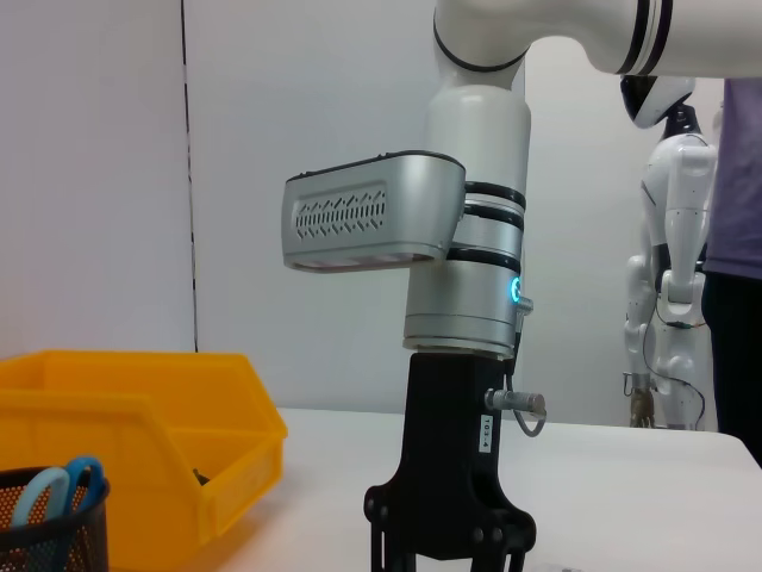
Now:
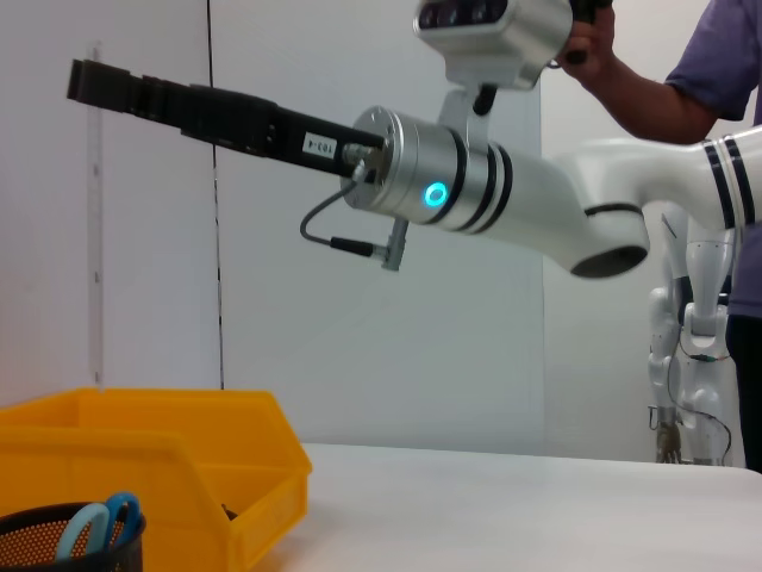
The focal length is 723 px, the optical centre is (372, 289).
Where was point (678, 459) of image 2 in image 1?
[651, 424]
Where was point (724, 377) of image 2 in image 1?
[699, 344]
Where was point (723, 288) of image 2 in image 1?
[700, 256]
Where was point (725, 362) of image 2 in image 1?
[701, 329]
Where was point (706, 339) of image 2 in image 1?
[683, 306]
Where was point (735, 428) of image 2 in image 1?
[708, 394]
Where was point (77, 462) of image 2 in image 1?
[41, 426]
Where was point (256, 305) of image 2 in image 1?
[231, 268]
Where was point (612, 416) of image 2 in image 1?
[587, 382]
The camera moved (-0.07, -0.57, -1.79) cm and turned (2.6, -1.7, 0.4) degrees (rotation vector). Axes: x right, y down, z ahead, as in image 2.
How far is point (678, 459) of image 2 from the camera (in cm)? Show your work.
In image 1: (651, 424)
Lens distortion: small
Without the rotation = (651, 424) rotated by (-2.6, 1.7, -0.4) degrees = (680, 458)
Shift in x = 680 - 678 = 2 px, too small to triangulate
Estimated depth ≈ 222.3 cm
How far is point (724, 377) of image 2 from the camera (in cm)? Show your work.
In image 1: (699, 344)
Lens distortion: small
Without the rotation = (699, 344) rotated by (-2.6, 1.7, -0.4) degrees = (727, 376)
Shift in x = 727 - 724 = 3 px, too small to triangulate
Estimated depth ≈ 172.4 cm
